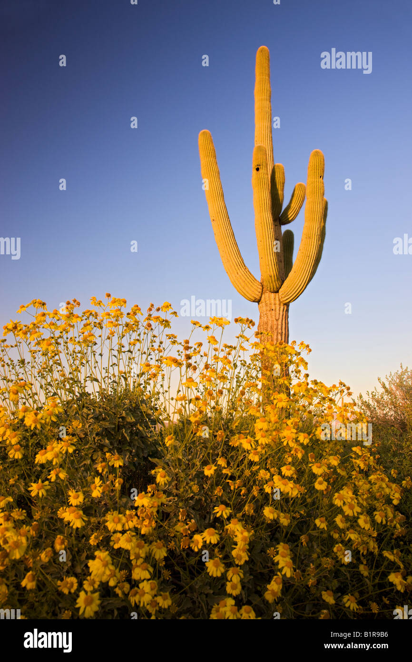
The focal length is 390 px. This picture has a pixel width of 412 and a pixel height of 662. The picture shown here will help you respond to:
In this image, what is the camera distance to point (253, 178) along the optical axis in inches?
317

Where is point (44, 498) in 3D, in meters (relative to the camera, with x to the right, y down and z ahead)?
(-1.11, 1.15, 2.68)

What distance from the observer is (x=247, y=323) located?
3.79 meters

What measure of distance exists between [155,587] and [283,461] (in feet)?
4.77

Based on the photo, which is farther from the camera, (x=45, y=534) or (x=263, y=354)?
(x=263, y=354)

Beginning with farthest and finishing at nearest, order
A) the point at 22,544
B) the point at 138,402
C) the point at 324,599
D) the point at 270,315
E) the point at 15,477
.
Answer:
the point at 270,315
the point at 138,402
the point at 15,477
the point at 324,599
the point at 22,544

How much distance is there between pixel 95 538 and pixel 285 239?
8032mm

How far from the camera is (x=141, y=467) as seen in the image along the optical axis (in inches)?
140

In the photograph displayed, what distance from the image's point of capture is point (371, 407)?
24.3 ft

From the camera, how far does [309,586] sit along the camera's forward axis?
96.6 inches

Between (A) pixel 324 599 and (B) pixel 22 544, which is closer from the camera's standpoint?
(B) pixel 22 544

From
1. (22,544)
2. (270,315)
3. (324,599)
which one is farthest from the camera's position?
(270,315)

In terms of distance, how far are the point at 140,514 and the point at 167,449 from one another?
1443mm

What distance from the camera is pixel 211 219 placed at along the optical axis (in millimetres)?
8320

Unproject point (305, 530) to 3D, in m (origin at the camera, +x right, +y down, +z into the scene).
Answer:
(0.73, 1.46, 2.87)

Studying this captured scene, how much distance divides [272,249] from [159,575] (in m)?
6.60

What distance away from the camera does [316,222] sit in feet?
25.6

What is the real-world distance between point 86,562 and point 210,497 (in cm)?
89

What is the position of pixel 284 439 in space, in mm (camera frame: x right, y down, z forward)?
(585, 812, 2924)

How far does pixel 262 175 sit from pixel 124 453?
6.61 metres

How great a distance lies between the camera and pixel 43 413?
282cm

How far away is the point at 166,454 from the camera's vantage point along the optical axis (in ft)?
9.55

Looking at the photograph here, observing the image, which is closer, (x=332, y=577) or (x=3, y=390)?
(x=332, y=577)
